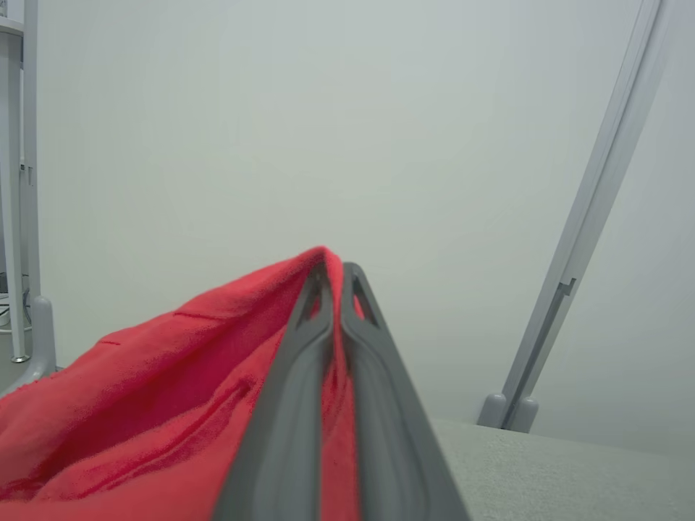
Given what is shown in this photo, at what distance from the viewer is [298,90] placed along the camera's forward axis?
1.870 ft

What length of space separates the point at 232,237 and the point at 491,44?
537 millimetres

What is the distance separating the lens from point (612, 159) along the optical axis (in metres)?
0.582

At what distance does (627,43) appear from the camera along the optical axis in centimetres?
52.5

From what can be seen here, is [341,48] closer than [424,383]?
Yes

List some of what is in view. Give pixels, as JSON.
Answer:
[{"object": "white desk leg", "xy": [15, 218]}]

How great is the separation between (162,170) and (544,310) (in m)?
0.743

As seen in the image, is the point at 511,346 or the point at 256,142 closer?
the point at 256,142

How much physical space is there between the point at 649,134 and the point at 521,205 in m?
0.232

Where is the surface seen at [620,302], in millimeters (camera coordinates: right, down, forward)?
(507, 79, 654)

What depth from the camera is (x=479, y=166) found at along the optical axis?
594 mm

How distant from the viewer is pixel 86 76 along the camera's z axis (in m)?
0.576

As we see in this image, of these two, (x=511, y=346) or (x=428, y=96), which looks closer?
(x=428, y=96)

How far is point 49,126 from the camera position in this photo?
0.604 metres

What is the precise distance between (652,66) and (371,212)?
502 millimetres

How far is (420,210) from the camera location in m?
0.620

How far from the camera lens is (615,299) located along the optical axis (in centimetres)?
65.3

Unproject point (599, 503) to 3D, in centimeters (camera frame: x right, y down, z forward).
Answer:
(24.6, 23.8, 34.2)
